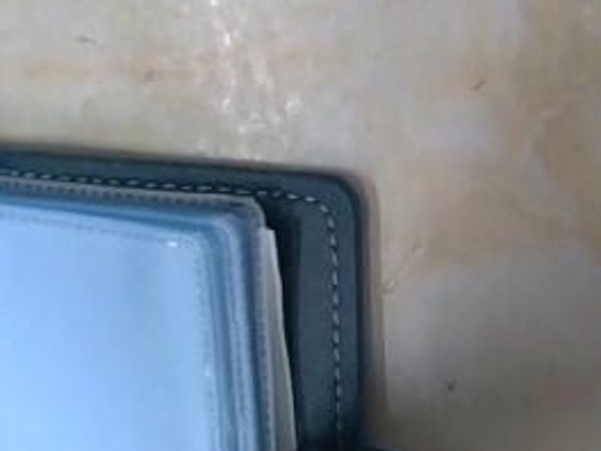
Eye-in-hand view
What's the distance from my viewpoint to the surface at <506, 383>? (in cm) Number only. 14
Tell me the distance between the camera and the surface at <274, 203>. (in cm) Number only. 14
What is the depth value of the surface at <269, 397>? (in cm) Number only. 14
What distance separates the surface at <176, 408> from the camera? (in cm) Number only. 15
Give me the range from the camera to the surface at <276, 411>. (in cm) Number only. 15
